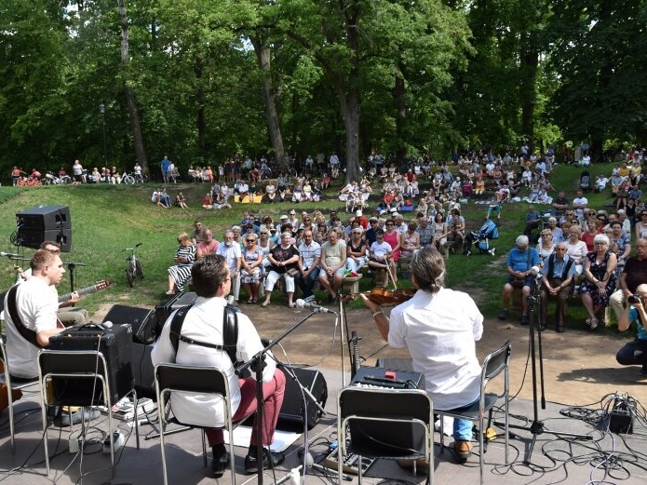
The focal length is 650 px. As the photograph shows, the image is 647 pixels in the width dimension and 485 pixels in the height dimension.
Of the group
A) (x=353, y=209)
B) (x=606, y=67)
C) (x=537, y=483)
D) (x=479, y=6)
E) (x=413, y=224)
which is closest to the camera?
(x=537, y=483)

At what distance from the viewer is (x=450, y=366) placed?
4.28m

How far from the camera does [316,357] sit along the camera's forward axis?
26.1 ft

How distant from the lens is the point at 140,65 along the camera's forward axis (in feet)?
92.1

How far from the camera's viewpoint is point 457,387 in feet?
14.1

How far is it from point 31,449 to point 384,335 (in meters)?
3.00

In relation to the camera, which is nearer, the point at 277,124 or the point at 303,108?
the point at 277,124

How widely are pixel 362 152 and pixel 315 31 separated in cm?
1395

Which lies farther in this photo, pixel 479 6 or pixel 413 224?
pixel 479 6

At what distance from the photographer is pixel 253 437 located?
4.60 m

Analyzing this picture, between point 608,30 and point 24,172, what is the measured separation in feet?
93.4

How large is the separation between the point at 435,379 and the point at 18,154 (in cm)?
3601

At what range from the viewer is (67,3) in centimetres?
3204

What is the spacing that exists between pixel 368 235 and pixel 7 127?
28495mm

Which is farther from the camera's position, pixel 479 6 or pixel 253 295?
pixel 479 6

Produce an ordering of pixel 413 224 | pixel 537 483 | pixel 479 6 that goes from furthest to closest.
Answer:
pixel 479 6 > pixel 413 224 > pixel 537 483

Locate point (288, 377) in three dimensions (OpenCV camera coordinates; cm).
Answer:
(-30, 116, 553)

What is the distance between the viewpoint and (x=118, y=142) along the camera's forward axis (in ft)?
115

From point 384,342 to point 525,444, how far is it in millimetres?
3634

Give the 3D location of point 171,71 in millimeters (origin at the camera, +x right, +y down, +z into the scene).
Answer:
(-6801, -7675, 28892)

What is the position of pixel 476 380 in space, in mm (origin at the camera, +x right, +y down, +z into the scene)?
(1024, 924, 4348)

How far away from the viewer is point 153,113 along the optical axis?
3278 centimetres

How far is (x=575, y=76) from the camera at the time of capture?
28082mm
